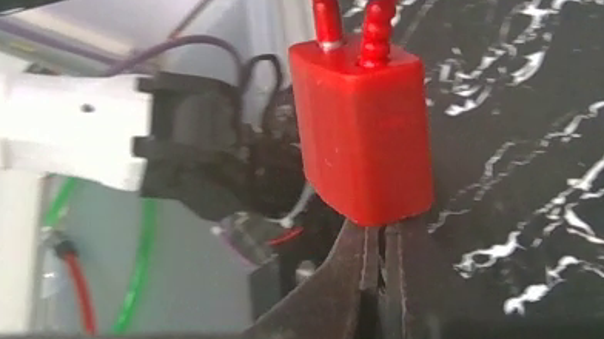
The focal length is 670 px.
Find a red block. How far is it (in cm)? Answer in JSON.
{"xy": [359, 105], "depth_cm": 11.8}
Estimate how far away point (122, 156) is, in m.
0.42
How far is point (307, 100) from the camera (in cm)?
13.0
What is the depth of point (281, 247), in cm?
53.4
